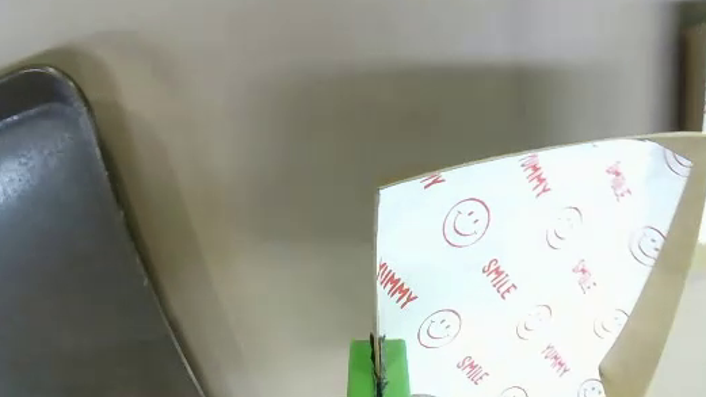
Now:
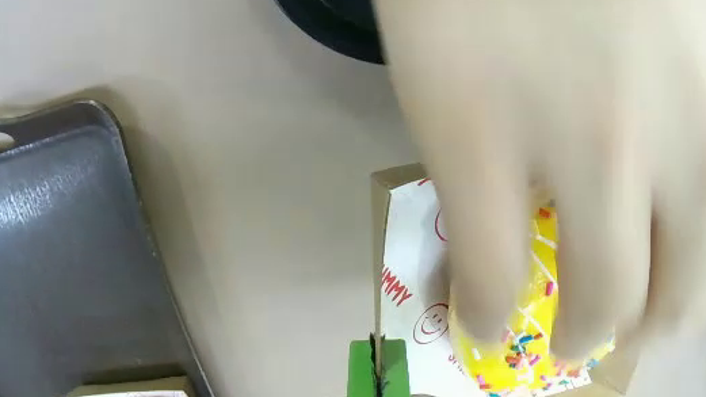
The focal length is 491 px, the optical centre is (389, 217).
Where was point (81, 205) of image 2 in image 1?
[45, 211]
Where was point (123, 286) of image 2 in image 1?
[108, 315]
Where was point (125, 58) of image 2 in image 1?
[96, 5]
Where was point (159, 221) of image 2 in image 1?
[150, 230]
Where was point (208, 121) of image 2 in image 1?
[215, 90]
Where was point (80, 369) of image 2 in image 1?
out of view
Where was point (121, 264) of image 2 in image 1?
[102, 288]
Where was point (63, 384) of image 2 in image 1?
out of view
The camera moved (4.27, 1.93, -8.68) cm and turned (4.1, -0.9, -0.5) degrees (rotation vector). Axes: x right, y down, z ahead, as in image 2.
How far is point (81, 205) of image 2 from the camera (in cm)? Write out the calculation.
Match in image 1: (45, 211)
Lens distortion: too large to triangulate
Depth by eye ≈ 30.1 cm
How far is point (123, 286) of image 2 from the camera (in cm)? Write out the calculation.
Match in image 1: (108, 315)
Lens distortion: too large to triangulate
Depth by eye ≈ 32.5 cm
